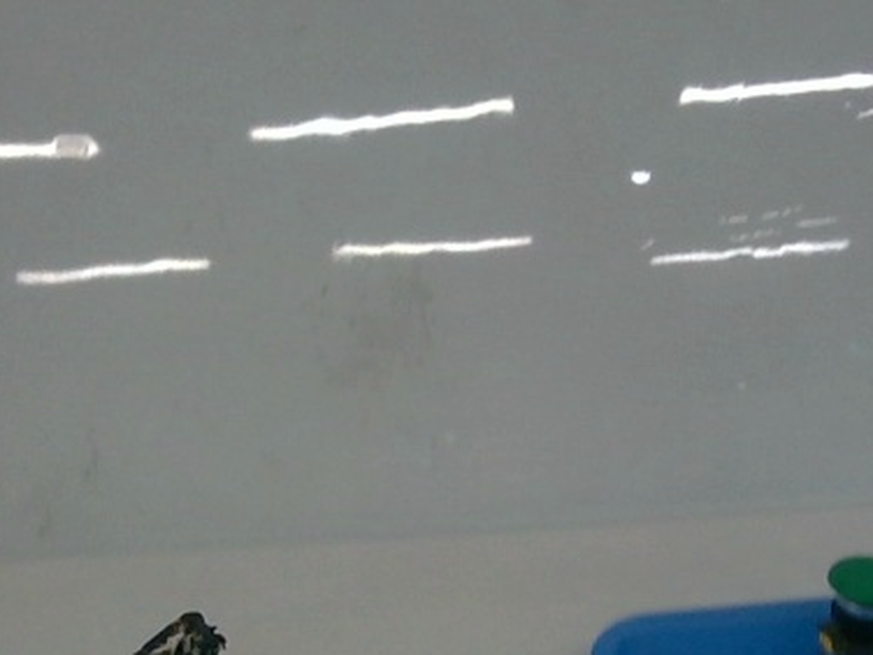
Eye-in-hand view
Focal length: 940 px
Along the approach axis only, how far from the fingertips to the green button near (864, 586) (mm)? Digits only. 284
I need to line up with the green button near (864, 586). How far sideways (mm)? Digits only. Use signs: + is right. 162
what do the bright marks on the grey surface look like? They're bright white, slightly wavy horizontal dashes in two rough rows.
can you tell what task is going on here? No clear task is visible, just a mostly empty grey surface with a few objects cut off at the bottom edge.
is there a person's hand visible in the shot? No, no hand in view.
